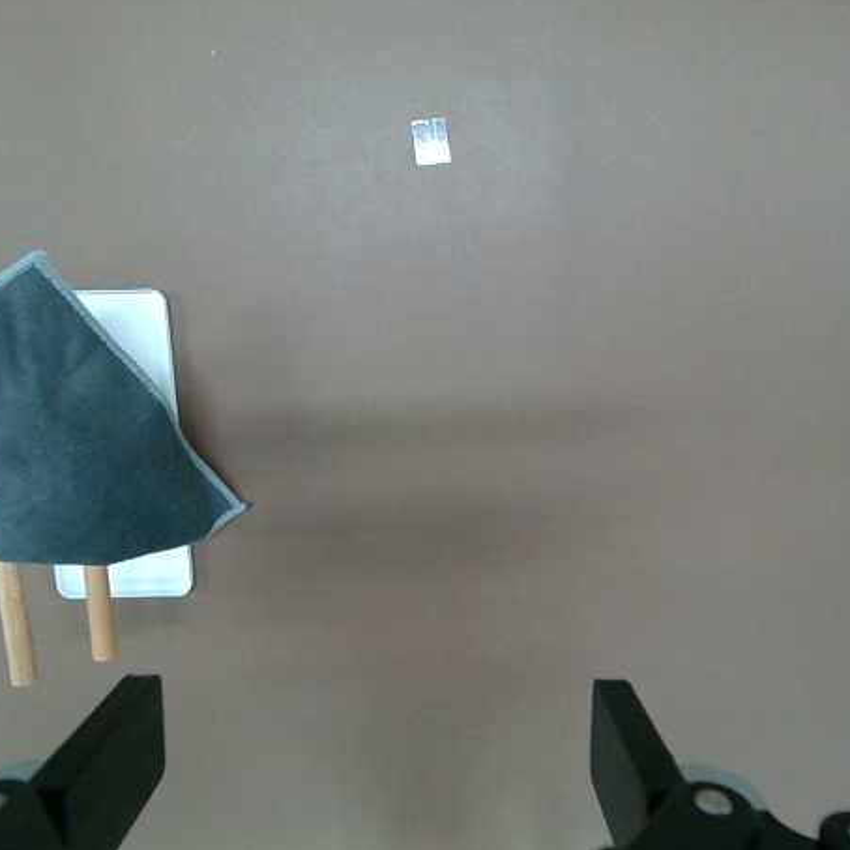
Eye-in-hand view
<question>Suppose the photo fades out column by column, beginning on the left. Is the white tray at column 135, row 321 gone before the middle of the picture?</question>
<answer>yes</answer>
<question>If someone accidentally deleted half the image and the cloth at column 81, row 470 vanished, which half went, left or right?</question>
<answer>left</answer>
